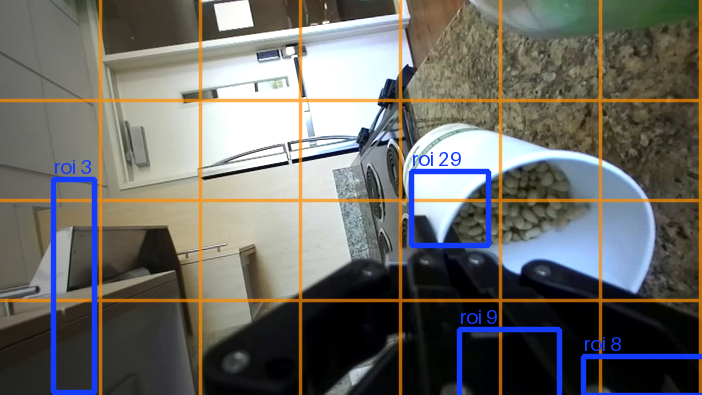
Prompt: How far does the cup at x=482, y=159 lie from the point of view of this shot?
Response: 16 cm

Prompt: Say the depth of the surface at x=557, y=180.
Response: 20 cm

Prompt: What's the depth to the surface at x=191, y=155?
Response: 264 cm

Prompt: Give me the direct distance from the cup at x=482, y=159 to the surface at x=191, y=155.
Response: 273 cm

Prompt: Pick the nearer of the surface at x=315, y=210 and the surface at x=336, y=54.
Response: the surface at x=315, y=210

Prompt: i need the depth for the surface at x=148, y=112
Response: 266 cm

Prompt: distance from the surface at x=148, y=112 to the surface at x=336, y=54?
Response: 131 cm

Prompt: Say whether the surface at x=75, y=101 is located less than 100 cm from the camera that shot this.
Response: no

